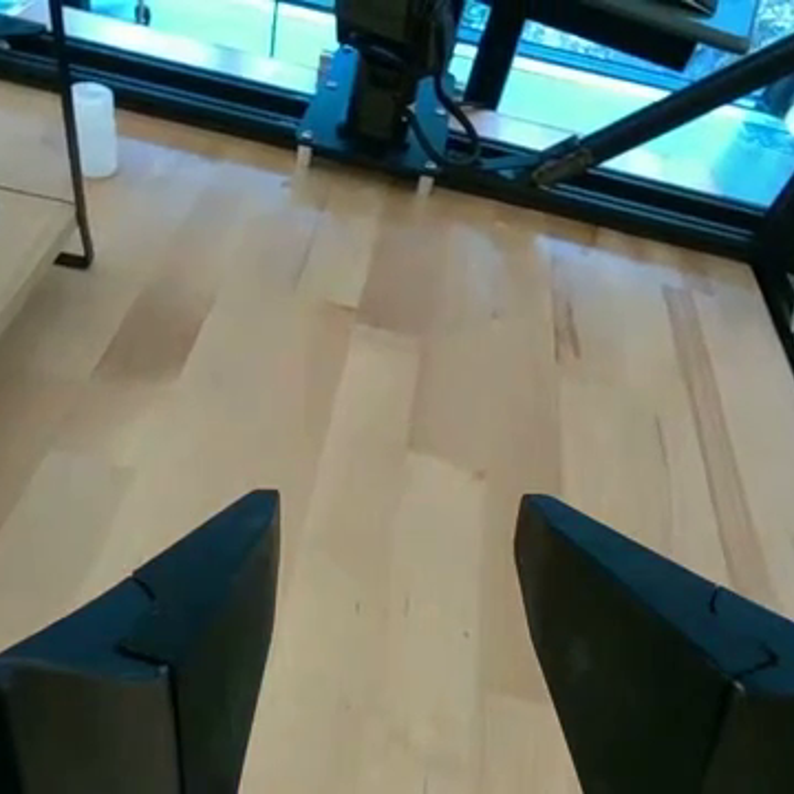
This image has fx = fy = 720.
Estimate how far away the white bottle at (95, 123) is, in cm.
50.0
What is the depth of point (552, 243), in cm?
59.5
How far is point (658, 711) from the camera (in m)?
0.067
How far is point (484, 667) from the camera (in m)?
0.335
